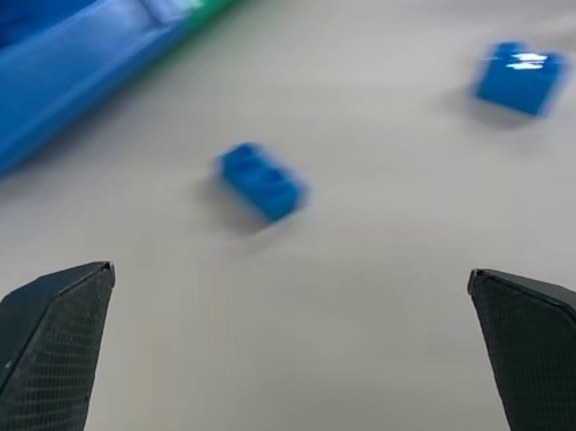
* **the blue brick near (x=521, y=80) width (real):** 3.1 centimeters.
